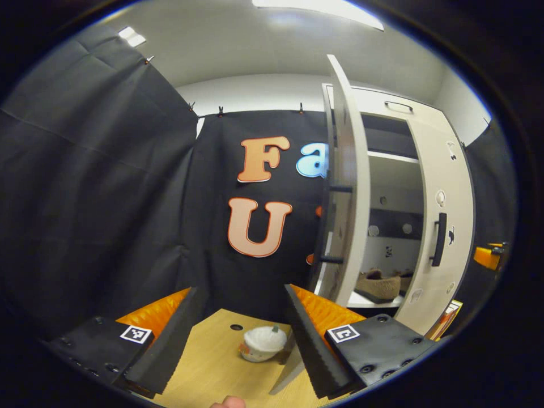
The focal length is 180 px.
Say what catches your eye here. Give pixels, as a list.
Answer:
- small white pumpkin-shaped pot (262,342)

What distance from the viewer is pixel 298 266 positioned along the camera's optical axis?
37.10 inches

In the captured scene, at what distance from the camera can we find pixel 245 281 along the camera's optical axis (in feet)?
3.275

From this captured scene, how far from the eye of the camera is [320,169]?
1.007 m

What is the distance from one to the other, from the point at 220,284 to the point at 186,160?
994mm

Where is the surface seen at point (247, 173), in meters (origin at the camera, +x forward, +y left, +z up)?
(1.114, 0.151, 0.216)

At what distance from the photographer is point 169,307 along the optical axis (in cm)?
9.4

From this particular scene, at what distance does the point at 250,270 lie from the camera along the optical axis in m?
1.001

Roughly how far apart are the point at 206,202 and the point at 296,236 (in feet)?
2.074

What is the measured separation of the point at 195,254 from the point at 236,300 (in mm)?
433

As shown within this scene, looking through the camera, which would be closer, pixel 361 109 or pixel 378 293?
pixel 378 293

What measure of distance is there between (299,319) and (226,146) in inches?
50.45

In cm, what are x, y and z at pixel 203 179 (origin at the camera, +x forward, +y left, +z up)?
(116.0, 46.4, 19.4)

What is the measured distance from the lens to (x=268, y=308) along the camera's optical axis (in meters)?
0.934

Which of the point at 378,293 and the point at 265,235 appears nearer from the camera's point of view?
the point at 378,293

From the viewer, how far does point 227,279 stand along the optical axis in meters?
1.027

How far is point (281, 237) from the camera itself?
3.258 ft

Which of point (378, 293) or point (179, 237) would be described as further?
point (179, 237)
